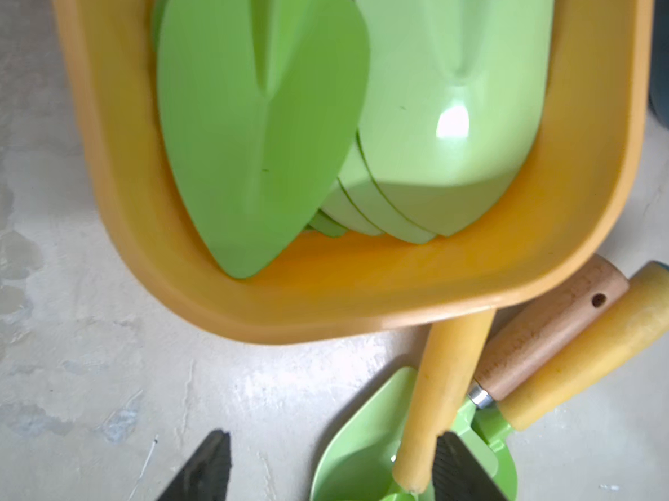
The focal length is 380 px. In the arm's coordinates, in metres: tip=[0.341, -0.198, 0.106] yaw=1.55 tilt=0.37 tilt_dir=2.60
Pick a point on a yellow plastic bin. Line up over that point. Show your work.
Yellow plastic bin: at (93, 83)
Spot straight below the gripper: (309, 321)
Offset right in the image ≈ -0.058 m
Offset up in the image ≈ 0.085 m
Image right, in the arm's axes = (cos(yaw), sin(yaw)) = (cos(1.55), sin(1.55)) = (0.021, 1.000)
Image up, in the arm's axes = (-sin(yaw), cos(yaw)) = (-1.000, 0.021)
Move = offset right · image right + offset up · image up = -0.058 · (0.021, 1.000) + 0.085 · (-1.000, 0.021) = (-0.086, -0.056) m
New position = tip + move = (0.341, -0.198) + (-0.086, -0.056) = (0.255, -0.254) m
Length of the move = √((-0.086)² + (-0.056)²) = 0.103 m
Lined up before the move (within 0.02 m)? 0.103 ≥ 0.02, so no
